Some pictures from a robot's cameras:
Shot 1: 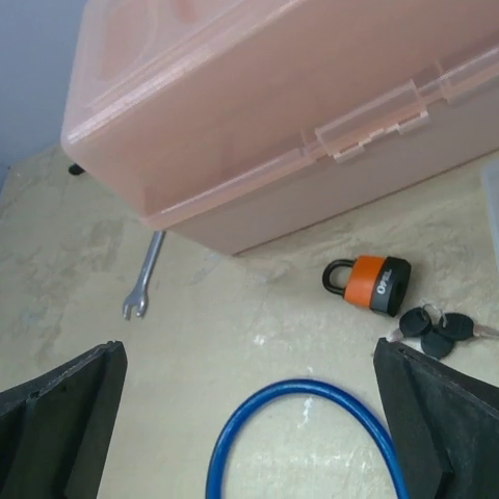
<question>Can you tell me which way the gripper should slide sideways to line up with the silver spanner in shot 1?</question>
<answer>left</answer>
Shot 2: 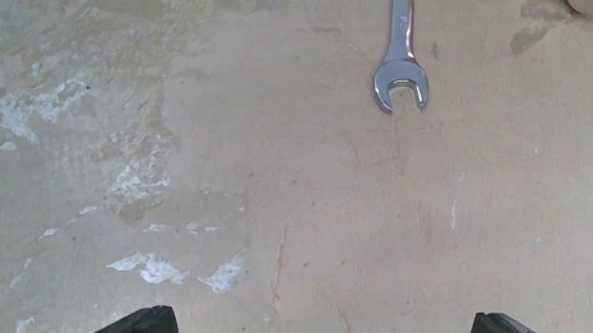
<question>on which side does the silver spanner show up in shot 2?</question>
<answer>right</answer>
